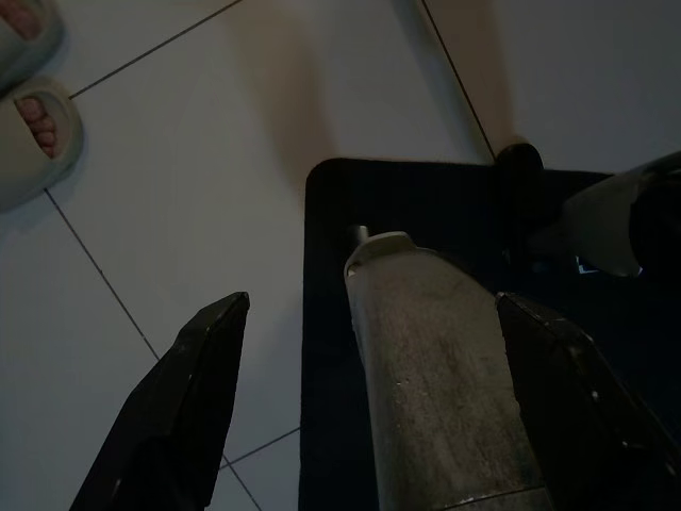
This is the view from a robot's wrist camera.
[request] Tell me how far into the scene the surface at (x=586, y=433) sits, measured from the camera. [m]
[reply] About 0.070 meters.
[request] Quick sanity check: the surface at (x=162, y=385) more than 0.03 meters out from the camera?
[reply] Yes.
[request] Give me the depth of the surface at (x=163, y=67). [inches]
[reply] About 21.5 inches.
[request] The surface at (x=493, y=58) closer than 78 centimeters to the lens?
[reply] Yes.
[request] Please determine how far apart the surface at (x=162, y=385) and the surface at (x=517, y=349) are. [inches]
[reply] About 3.0 inches.
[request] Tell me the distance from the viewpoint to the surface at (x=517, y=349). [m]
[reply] About 0.098 meters.
